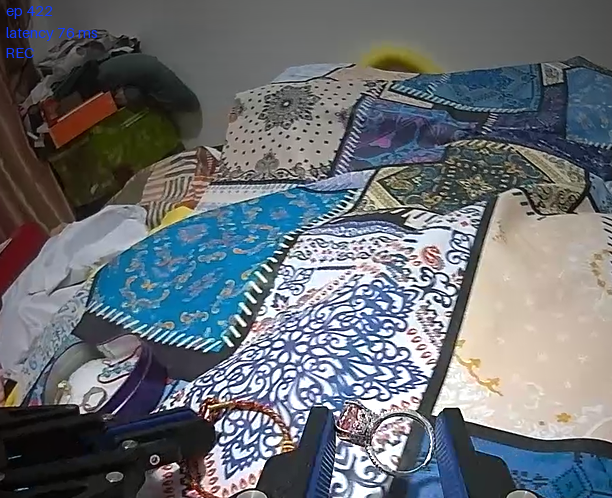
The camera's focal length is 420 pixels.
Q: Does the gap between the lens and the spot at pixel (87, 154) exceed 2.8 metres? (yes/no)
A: No
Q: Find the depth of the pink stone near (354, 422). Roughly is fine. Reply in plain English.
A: It's about 0.17 metres away.
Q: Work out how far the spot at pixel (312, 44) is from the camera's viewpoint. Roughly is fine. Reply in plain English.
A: I'd estimate 1.45 metres.
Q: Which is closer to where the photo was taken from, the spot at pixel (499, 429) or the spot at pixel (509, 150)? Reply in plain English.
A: That's the spot at pixel (499, 429).
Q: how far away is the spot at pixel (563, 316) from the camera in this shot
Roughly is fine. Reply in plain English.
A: The depth is 0.20 metres.
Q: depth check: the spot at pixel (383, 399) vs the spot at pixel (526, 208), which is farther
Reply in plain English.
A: That would be the spot at pixel (526, 208).
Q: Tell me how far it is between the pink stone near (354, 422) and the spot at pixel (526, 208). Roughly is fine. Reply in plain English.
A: Best guess: 0.23 metres.
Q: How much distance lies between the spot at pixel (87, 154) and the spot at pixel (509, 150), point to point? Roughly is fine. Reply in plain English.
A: Around 1.59 metres.
